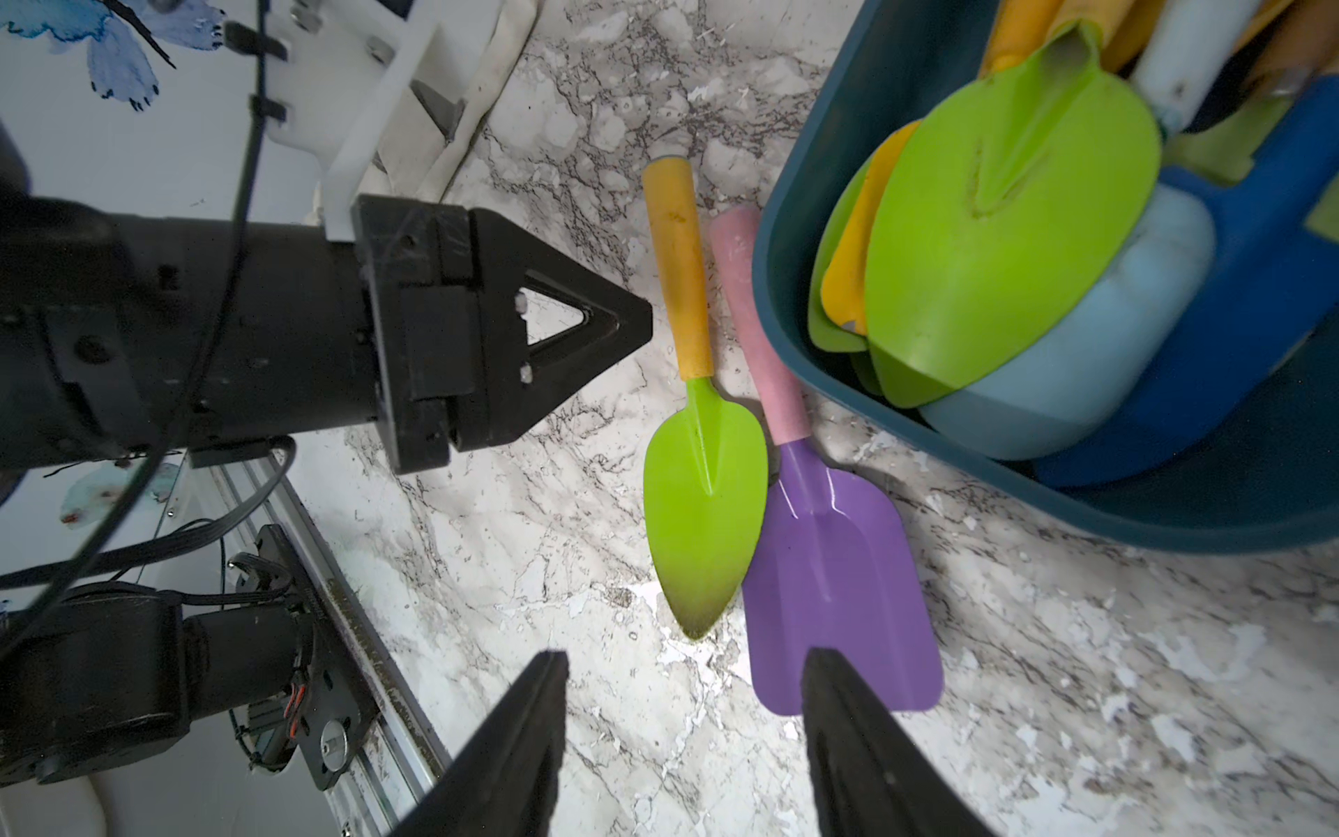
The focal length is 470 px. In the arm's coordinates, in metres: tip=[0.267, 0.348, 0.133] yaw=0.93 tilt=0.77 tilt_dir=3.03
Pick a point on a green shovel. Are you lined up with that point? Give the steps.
Green shovel: pixel (703, 499)
Going straight down, the gripper lands at: (798, 592)
Offset right in the image ≈ -0.045 m
Offset up in the image ≈ 0.037 m
Image right, in the arm's axes = (cos(yaw), sin(yaw)) = (cos(0.93), sin(0.93)) = (0.598, 0.802)
Image up, in the arm's axes = (-sin(yaw), cos(yaw)) = (-0.802, 0.598)
Move = offset right * image right + offset up * image up = -0.045 * (0.598, 0.802) + 0.037 * (-0.802, 0.598) = (-0.057, -0.014) m
Goal = tip + move = (0.267, 0.348) + (-0.057, -0.014) = (0.210, 0.334) m
Length of the move = sqrt((-0.057)^2 + (-0.014)^2) = 0.059 m
Lined up (within 0.02 m)? 0.059 >= 0.02, so no
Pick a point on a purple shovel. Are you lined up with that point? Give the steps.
Purple shovel: pixel (832, 574)
Going straight down, the gripper lands at: (798, 592)
Offset right in the image ≈ 0.014 m
Offset up in the image ≈ 0.008 m
Image right, in the arm's axes = (cos(yaw), sin(yaw)) = (cos(0.93), sin(0.93)) = (0.598, 0.802)
Image up, in the arm's axes = (-sin(yaw), cos(yaw)) = (-0.802, 0.598)
Move = offset right * image right + offset up * image up = 0.014 * (0.598, 0.802) + 0.008 * (-0.802, 0.598) = (0.002, 0.016) m
Goal = tip + move = (0.267, 0.348) + (0.002, 0.016) = (0.269, 0.364) m
Length of the move = sqrt(0.002^2 + 0.016^2) = 0.016 m
Lined up (within 0.02 m)? 0.016 < 0.02, so yes
